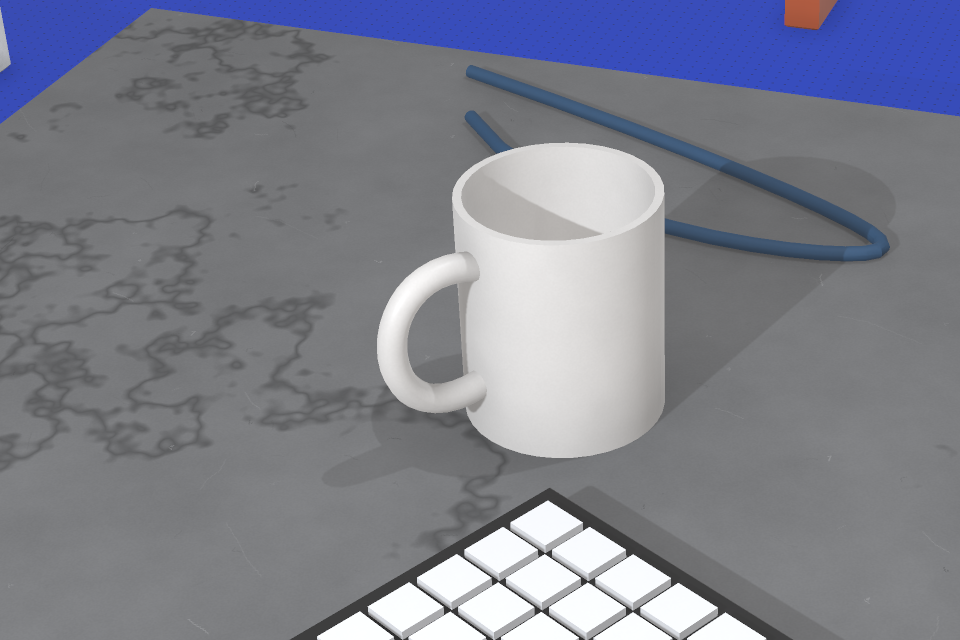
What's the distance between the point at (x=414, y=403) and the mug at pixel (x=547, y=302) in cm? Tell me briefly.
Straight line: 5.8 cm.
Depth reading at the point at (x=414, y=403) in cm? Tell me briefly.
Somewhere near 68.7 cm.
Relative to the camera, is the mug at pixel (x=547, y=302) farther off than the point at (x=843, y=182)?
Nope
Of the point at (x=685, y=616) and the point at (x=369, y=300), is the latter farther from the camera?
Yep
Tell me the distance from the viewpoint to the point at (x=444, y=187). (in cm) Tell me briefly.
Maybe 86.7 cm.
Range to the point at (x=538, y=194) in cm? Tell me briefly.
72.3 cm or so.
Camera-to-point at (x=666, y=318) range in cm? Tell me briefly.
The depth is 77.2 cm.
